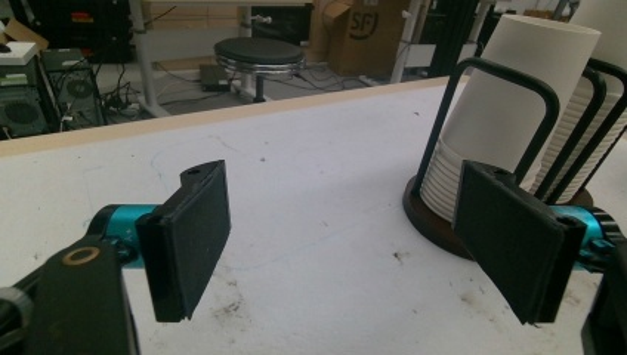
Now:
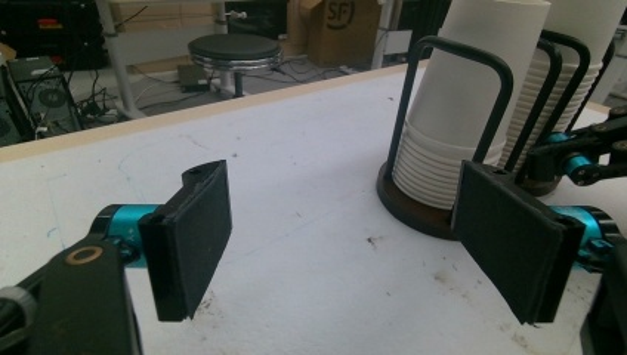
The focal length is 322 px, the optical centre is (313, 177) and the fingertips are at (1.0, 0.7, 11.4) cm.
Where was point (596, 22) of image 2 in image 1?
out of view
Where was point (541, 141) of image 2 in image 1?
[576, 168]
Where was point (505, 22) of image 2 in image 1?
[551, 49]
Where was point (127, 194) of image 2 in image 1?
[159, 190]
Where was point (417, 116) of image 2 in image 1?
[451, 134]
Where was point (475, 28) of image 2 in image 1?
[520, 52]
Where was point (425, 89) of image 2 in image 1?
[462, 108]
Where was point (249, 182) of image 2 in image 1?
[276, 188]
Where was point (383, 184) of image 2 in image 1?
[410, 199]
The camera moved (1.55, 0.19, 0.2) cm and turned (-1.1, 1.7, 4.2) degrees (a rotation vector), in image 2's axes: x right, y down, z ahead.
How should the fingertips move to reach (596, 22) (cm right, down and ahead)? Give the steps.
Match in image 1: out of view, so can't triangulate
Depth by eye ≈ 21.7 cm
Right of the camera = (x − centre x) × depth ÷ focal length = (596 − 313) × 21.7 ÷ 322 = 19.1 cm
Down from the camera = (y − centre y) × depth ÷ focal length = (22 − 177) × 21.7 ÷ 322 = -10.4 cm
From the fingertips = (right, down, depth) − fingertips = (19.1, -10.4, 21.7) − (1.0, 0.7, 11.4) = (18.1, -11.1, 10.3) cm
Would closing now pinch that exact spot? no
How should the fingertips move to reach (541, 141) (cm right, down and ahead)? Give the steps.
Match in image 1: (576, 168)
Lens distortion: small
Without the rotation = (576, 168) rotated by (1.1, -1.7, -4.2) degrees = (559, 144)
Shift in x = 559 − 541 = 18 px
Pixels from centre = 559 − 313 = 246 px
Depth = (focal length × move right − pixels from centre × move ahead) ÷ shift = (322 × 1.55 − 246 × 0.2) ÷ 18 = (499.1 − 49.2) ÷ 18 = 449.9 ÷ 18 = 25.0 cm
Right of the camera ≈ 17.9 cm
Down from the camera ≈ -2.8 cm
From the fingertips = (right, down, depth) − fingertips = (17.9, -2.8, 25.0) − (1.0, 0.7, 11.4) = (16.9, -3.5, 13.6) cm
Would closing now pinch that exact spot? no
